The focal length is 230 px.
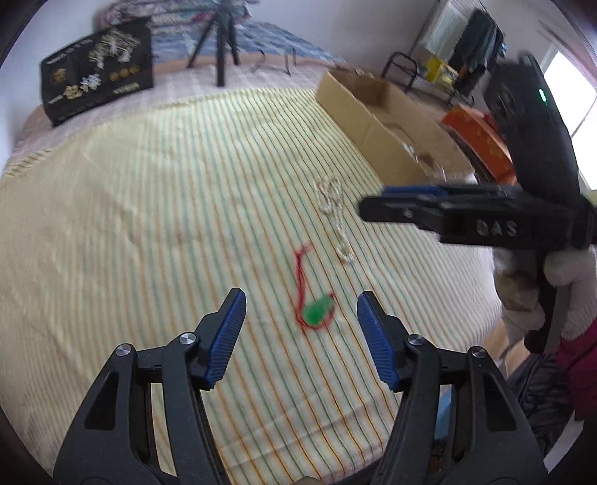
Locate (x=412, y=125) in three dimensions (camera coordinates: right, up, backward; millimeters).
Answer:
(215, 209, -364)

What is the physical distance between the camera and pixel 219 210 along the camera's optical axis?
19.8 centimetres

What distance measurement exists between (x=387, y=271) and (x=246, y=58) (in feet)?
1.827

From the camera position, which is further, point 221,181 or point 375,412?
point 221,181

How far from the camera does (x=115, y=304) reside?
13.1 centimetres

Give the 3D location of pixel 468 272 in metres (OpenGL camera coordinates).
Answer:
(0.225, -0.049, -0.242)

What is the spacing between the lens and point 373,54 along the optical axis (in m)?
1.557

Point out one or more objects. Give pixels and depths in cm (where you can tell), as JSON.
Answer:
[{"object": "orange box", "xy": [477, 137], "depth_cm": 116.0}, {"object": "striped yellow cloth", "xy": [149, 223], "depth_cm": 17.2}, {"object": "red cord", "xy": [301, 283]}, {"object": "cardboard box", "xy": [373, 123], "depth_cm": 25.6}]

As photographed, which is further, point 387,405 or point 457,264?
point 457,264

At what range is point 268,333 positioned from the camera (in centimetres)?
15.8

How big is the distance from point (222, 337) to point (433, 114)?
7.525 feet

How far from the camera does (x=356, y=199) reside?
249 millimetres

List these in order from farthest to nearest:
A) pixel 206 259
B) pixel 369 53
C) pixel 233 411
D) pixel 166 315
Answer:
pixel 369 53 > pixel 206 259 > pixel 166 315 > pixel 233 411

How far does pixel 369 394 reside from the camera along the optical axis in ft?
0.479

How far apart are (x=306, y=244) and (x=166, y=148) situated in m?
0.194

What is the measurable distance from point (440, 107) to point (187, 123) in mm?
2720

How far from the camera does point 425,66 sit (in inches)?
58.45

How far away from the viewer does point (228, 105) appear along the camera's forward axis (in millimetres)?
288
